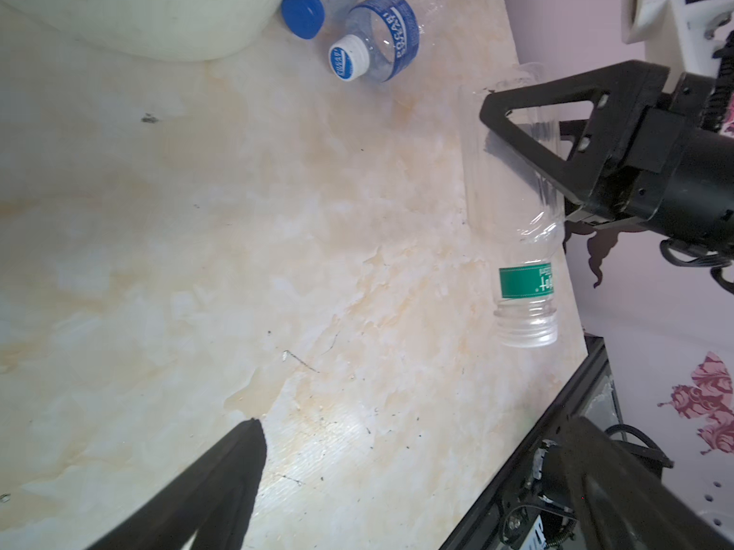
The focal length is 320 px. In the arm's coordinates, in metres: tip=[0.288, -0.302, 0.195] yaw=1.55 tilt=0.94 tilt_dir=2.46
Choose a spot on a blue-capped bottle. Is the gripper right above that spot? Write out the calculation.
Blue-capped bottle: pixel (388, 22)
Where the gripper would land: (244, 380)
Error right in the image ≈ 0.070 m
Error up in the image ≈ 0.284 m
Image right, in the arm's axes = (cos(yaw), sin(yaw)) = (cos(1.55), sin(1.55)) = (0.021, 1.000)
Image up, in the arm's axes = (-sin(yaw), cos(yaw)) = (-1.000, 0.021)
Move = error right · image right + error up · image up = 0.070 · (0.021, 1.000) + 0.284 · (-1.000, 0.021) = (-0.283, 0.076) m
New position = tip + move = (0.288, -0.302) + (-0.283, 0.076) = (0.005, -0.226) m
Distance to move = √((-0.283)² + 0.076²) = 0.293 m
Lined up (within 0.02 m)? 0.293 ≥ 0.02, so no
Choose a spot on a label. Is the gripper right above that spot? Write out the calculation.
Label: pixel (525, 281)
Where the gripper would land: (244, 380)
Error right in the image ≈ 0.117 m
Error up in the image ≈ 0.059 m
Image right, in the arm's axes = (cos(yaw), sin(yaw)) = (cos(1.55), sin(1.55)) = (0.021, 1.000)
Image up, in the arm's axes = (-sin(yaw), cos(yaw)) = (-1.000, 0.021)
Move = error right · image right + error up · image up = 0.117 · (0.021, 1.000) + 0.059 · (-1.000, 0.021) = (-0.057, 0.118) m
New position = tip + move = (0.288, -0.302) + (-0.057, 0.118) = (0.231, -0.184) m
Distance to move = √((-0.057)² + 0.118²) = 0.131 m
Lined up (within 0.02 m)? 0.131 ≥ 0.02, so no
